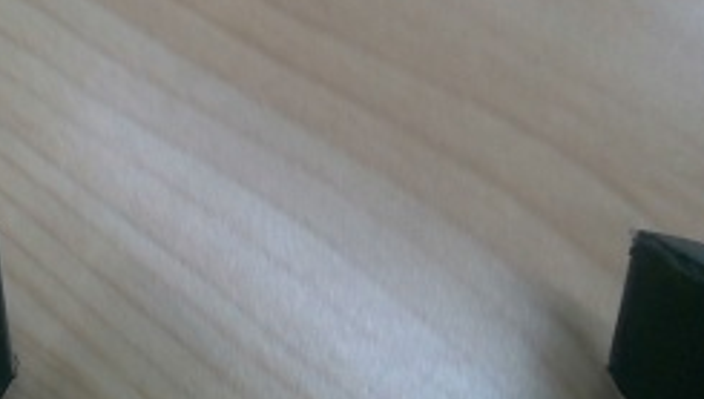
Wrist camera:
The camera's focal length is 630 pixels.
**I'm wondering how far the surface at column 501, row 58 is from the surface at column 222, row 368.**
Around 0.083 m.

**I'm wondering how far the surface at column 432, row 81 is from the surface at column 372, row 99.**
Around 0.013 m.

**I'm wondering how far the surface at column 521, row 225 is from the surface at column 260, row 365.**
Around 0.053 m.

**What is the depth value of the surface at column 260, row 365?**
Around 0.101 m.

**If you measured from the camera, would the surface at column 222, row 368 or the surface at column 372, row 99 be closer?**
The surface at column 222, row 368.

